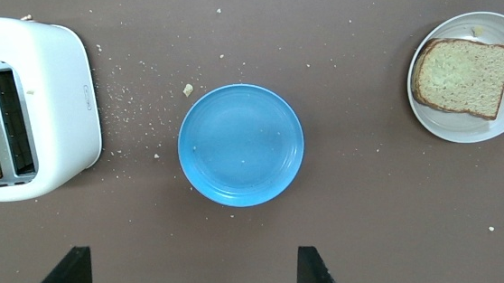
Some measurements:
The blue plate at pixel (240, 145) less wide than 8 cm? no
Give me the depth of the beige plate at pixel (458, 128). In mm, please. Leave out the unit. 552
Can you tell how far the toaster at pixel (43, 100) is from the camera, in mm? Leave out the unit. 411
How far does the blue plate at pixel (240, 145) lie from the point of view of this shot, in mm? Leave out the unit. 567
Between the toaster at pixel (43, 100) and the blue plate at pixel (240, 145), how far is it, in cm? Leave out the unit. 29.5
